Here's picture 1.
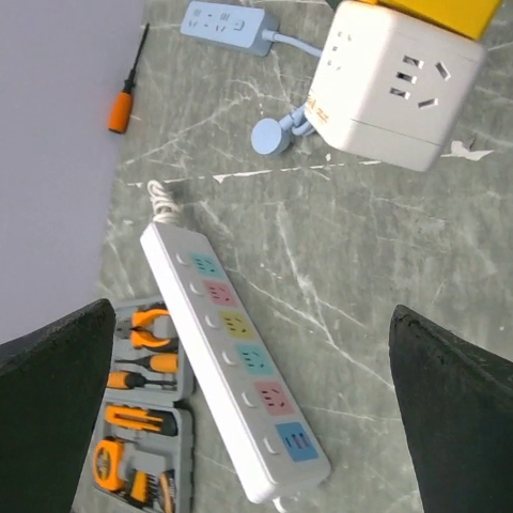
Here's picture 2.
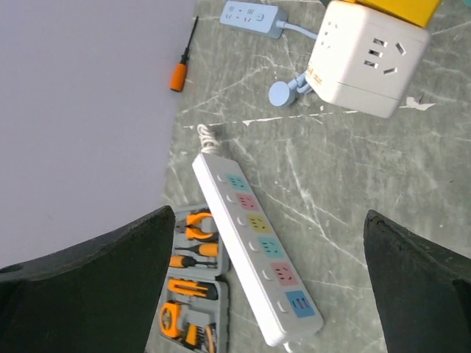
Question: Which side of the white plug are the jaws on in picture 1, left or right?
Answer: Left

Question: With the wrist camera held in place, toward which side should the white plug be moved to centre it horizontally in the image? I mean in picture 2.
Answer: Left

